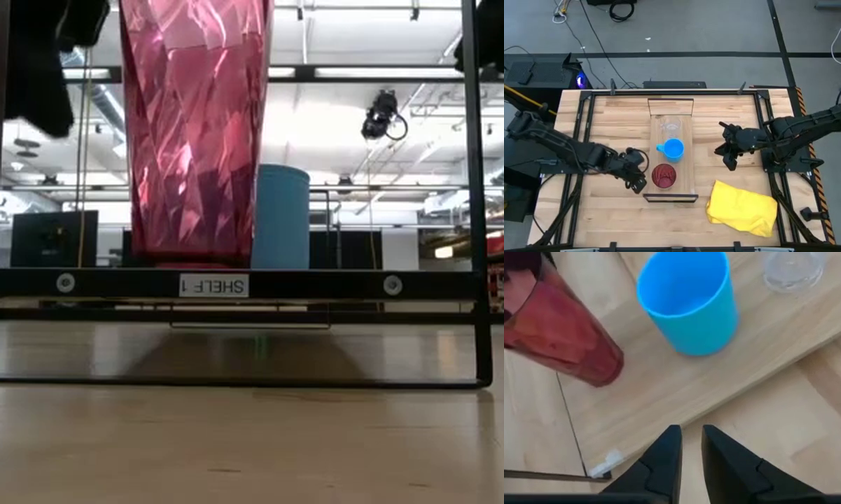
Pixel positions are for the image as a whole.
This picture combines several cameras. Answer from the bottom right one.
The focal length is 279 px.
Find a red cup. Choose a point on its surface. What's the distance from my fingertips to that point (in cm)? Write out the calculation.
Where the fingertips would meet: pixel (697, 436), depth ≈ 10.9 cm
Red cup: pixel (534, 313), depth ≈ 22.6 cm
Forward = object depth - fingertip depth = 22.6 - 10.9 = 11.7 cm
Right of the fingertips ≈ -12.2 cm
Down from the fingertips ≈ -8.0 cm
Total distance = √(forward² + right² + down²) = √(11.7² + (-12.2)² + (-8.0)²) = 18.7 cm
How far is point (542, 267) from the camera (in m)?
0.227
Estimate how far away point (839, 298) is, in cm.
28.9
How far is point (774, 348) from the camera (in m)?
0.295
